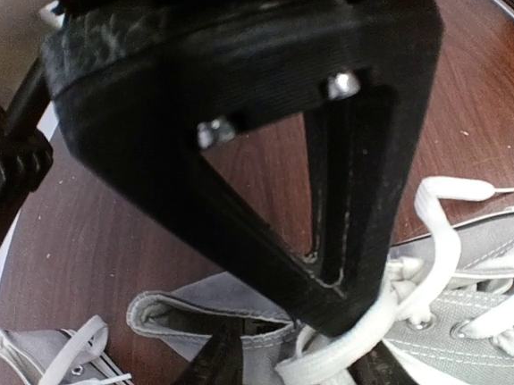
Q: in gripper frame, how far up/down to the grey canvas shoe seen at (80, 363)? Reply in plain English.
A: The gripper should go 7.4 centimetres down.
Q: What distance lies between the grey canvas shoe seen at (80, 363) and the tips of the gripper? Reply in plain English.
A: Estimated at 15.3 centimetres.
